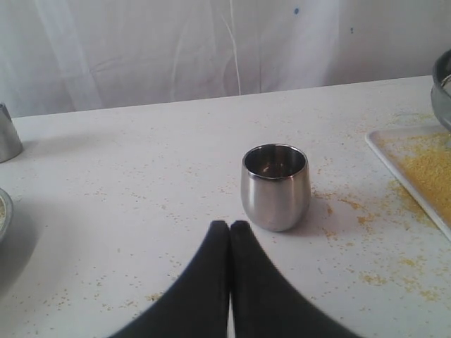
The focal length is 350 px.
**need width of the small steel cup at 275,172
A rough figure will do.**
0.07 meters

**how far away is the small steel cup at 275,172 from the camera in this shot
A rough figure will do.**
0.39 meters

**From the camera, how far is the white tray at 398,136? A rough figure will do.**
0.53 meters

